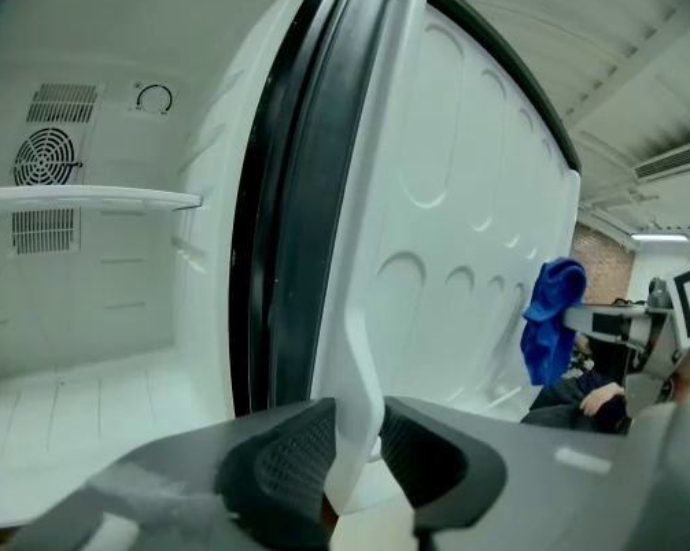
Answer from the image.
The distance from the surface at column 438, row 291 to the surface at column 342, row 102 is 13.2 centimeters.
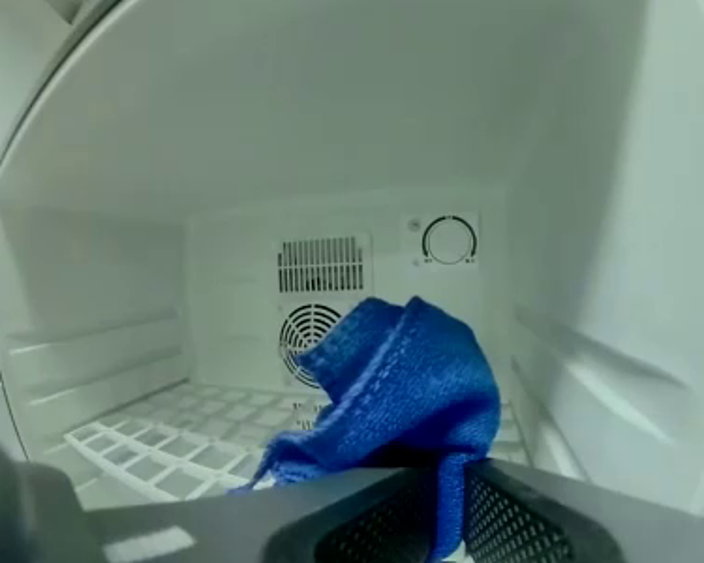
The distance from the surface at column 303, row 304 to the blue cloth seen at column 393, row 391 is 20.0 centimeters.
